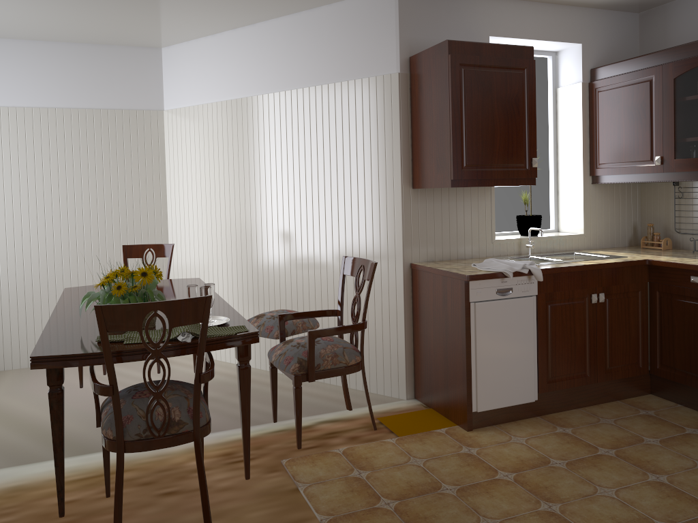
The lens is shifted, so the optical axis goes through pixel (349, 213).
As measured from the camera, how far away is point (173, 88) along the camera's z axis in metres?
4.77

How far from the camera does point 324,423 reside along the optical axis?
3.27m

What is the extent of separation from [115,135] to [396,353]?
2.78 meters

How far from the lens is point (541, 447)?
2878 millimetres

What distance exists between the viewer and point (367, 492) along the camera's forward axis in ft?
8.20

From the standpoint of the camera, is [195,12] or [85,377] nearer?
[195,12]

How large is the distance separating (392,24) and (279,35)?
90cm

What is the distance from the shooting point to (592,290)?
3368mm

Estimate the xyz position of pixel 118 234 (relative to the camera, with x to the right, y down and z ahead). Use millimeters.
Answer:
(-1815, 167, 4740)

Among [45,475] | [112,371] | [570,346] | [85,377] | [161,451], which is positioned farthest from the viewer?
[85,377]

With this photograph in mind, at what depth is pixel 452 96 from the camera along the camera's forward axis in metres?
3.16

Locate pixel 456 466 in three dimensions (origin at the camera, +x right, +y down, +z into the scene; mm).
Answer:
(482, 1138, 2704)

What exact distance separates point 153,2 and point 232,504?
2.87 m

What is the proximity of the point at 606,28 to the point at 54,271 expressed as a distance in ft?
14.3

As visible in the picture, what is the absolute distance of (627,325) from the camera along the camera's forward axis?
3.47 metres

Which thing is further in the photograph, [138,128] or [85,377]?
[138,128]

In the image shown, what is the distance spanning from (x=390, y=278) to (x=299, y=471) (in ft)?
4.26

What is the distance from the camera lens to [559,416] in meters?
3.26

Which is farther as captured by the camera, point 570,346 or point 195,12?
point 195,12

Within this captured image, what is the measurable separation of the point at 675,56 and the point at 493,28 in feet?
3.44

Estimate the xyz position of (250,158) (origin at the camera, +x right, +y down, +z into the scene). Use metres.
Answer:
(-0.70, -0.39, 4.29)

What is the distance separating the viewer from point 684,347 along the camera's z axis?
332 cm

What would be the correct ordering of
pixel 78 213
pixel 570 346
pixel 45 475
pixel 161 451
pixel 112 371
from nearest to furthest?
1. pixel 112 371
2. pixel 45 475
3. pixel 161 451
4. pixel 570 346
5. pixel 78 213
